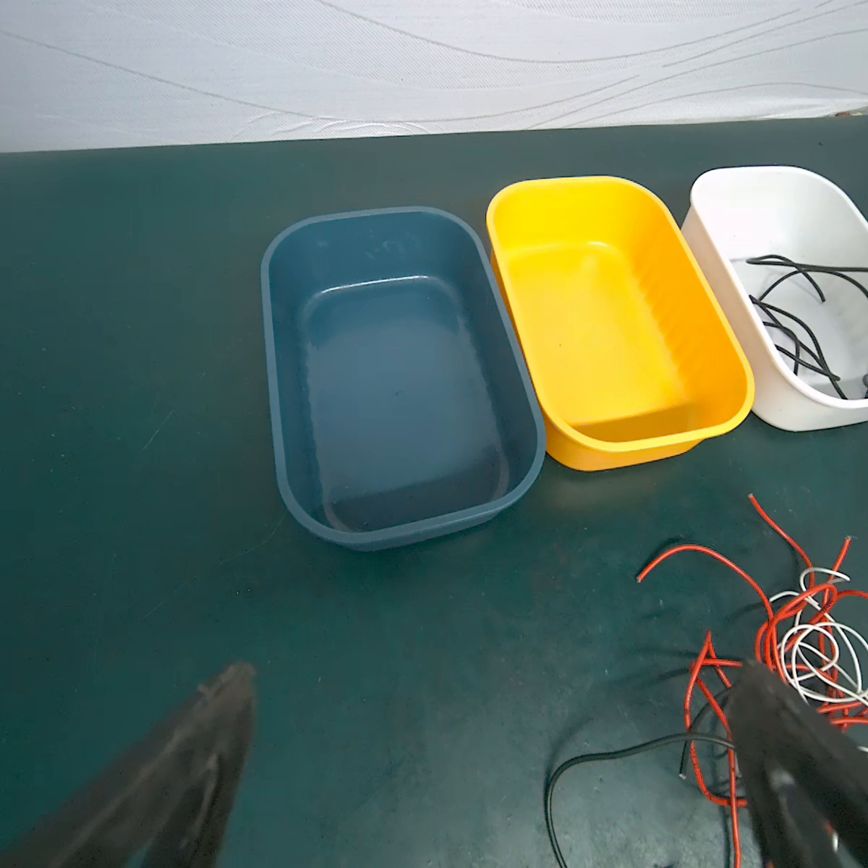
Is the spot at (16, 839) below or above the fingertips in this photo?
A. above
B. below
B
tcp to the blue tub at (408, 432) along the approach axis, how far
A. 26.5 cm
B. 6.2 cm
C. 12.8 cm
A
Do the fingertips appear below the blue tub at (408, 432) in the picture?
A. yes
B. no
A
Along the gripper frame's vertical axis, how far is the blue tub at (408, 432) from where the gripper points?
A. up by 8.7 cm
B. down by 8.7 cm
B
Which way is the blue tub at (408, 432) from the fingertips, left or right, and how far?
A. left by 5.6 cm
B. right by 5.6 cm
A
